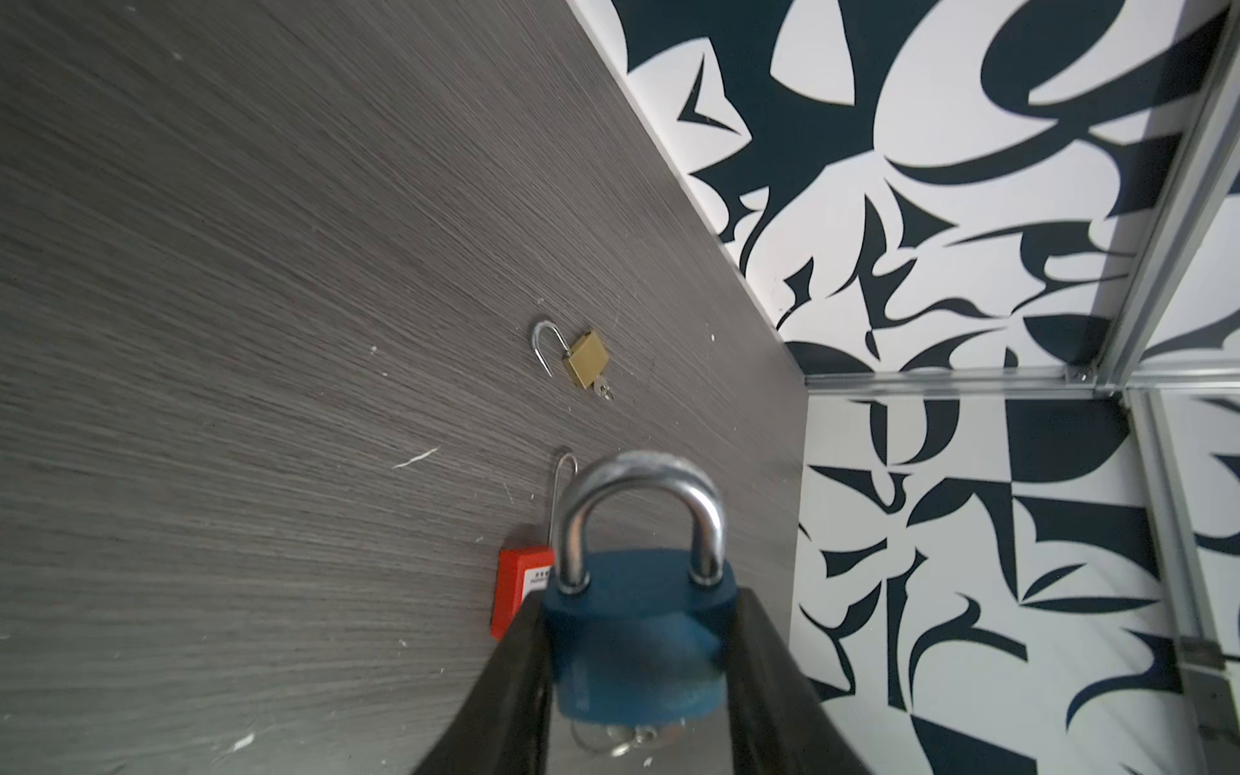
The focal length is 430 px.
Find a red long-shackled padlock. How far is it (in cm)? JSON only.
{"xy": [523, 574], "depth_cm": 25.7}
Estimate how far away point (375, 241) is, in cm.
21.9
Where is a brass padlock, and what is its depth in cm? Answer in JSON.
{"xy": [588, 356], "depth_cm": 32.7}
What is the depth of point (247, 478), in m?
0.176
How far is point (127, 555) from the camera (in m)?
0.150
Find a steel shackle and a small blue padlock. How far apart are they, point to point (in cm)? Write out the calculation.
Steel shackle: at (639, 469), depth: about 7.9 cm
Small blue padlock: at (639, 611), depth: about 8.2 cm
Gap across the image: about 2.6 cm
Depth gap = 8.2 - 7.9 = 0.3 cm
Straight-line distance = sqrt(gap across the image^2 + depth gap^2) = sqrt(2.6^2 + 0.3^2) = 2.6 cm
